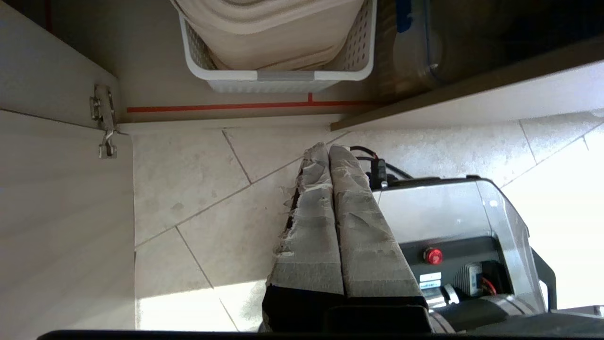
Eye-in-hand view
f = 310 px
depth to the white perforated basket at pixel (278, 76) - 41.4 cm
the point at (20, 216) range from camera - 27.3 cm
the point at (193, 203) depth value - 66.0 cm
sensor-to-point at (215, 225) distance - 67.4 cm
